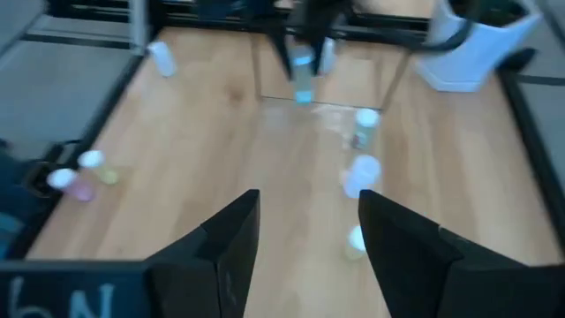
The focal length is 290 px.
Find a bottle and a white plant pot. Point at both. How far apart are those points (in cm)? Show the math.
Bottle: at (91, 159), depth ≈ 39.7 cm
White plant pot: at (455, 70), depth ≈ 49.3 cm
Difference across the image ≈ 59.1 cm
Depth difference = 49.3 − 39.7 = 9.6 cm
Total distance = √(difference across the image² + depth difference²) = √(59.1² + 9.6²) = 59.9 cm
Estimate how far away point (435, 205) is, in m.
0.42
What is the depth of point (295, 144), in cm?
42.7
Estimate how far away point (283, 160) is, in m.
0.41
